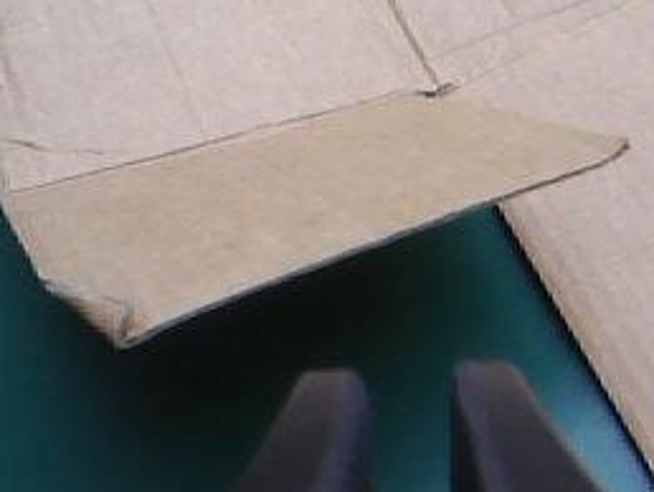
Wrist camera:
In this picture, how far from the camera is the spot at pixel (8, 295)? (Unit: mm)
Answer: 280 millimetres.
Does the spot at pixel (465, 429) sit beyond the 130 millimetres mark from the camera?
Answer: No.
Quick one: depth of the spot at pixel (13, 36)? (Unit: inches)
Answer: 11.5 inches.
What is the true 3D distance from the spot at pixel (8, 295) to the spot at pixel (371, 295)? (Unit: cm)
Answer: 8.0 centimetres.
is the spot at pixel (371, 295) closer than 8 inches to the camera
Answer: No.
